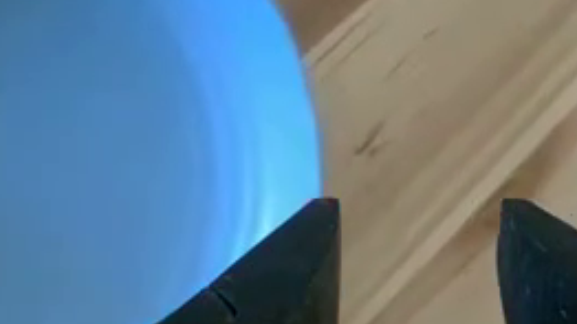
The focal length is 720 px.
**Question:** What margin of depth does the spot at (494, 47) have over the spot at (214, 40)?
**Answer:** around 44 millimeters

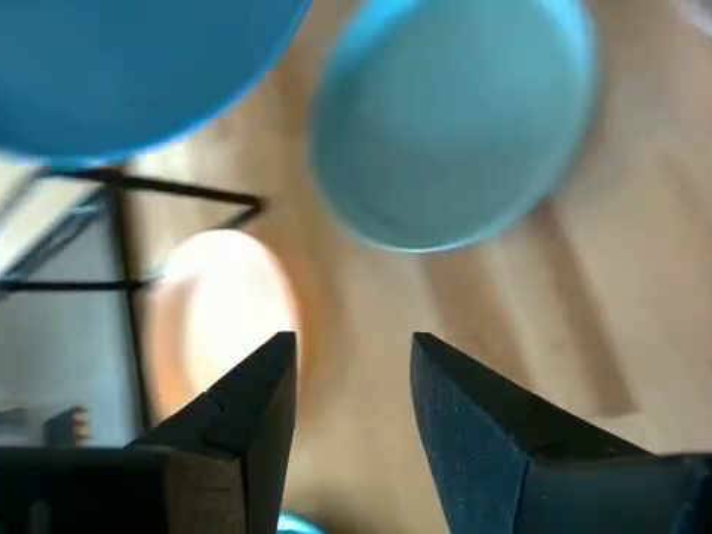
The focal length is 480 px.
**Question:** What margin of depth does the spot at (436, 146) have over the spot at (660, 309)?
**Answer:** around 72 millimeters

